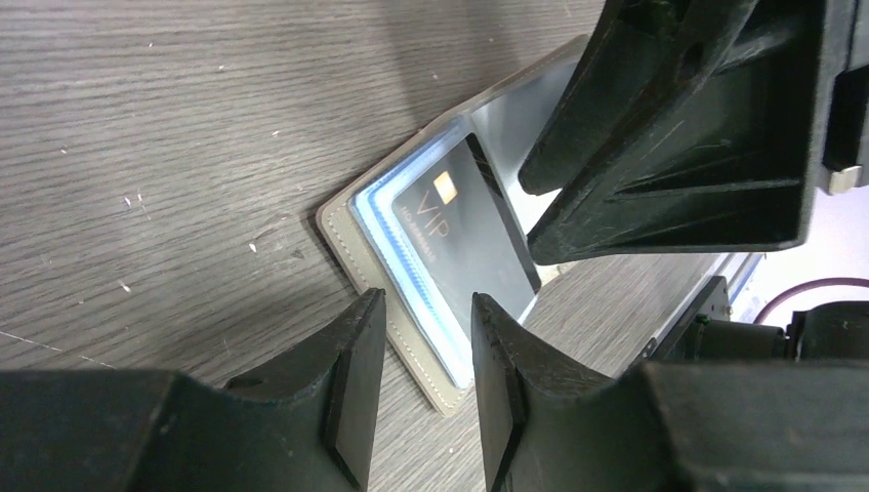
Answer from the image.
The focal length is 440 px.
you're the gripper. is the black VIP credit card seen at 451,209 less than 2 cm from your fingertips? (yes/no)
No.
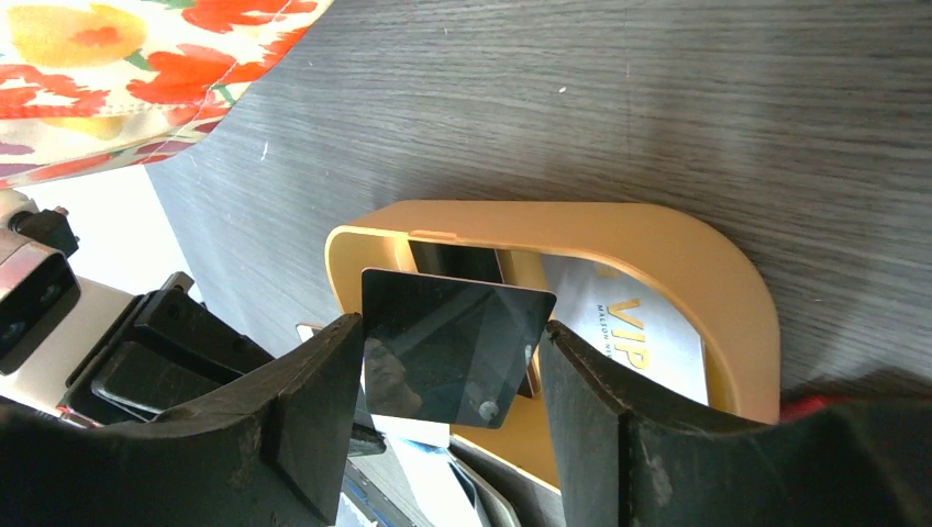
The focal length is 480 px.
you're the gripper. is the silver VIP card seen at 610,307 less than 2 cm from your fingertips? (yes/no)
No.
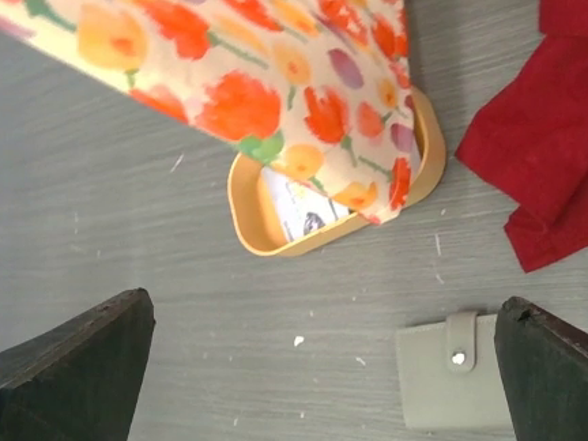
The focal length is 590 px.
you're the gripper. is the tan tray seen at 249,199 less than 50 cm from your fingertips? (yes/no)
Yes.
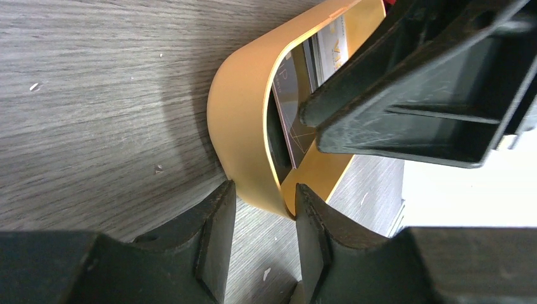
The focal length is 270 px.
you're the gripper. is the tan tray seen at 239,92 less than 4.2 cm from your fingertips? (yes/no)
No.
